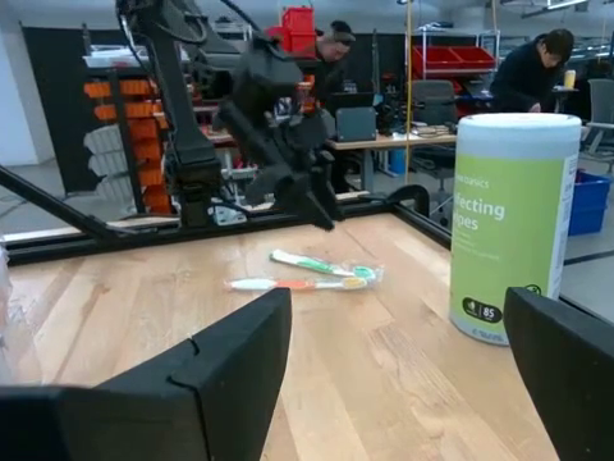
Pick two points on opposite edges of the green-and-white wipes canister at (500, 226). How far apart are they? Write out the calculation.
True size ~ 10.1 cm
Opposite edges: (453, 224), (567, 231)
Size in pixels = sqrt((567 - 453)**2 + (231 - 224)**2) = 114 px
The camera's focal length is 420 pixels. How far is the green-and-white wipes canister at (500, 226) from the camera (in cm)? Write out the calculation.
Distance = focal length * true size / size in pixels = 420 * 10.1 / 114 = 37.2 cm
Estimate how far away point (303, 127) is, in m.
0.509
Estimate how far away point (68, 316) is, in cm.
48.8
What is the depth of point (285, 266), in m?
0.605
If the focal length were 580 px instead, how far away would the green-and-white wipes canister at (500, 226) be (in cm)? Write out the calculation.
Distance = focal length * true size / size in pixels = 580 * 10.1 / 114 = 51.4 cm
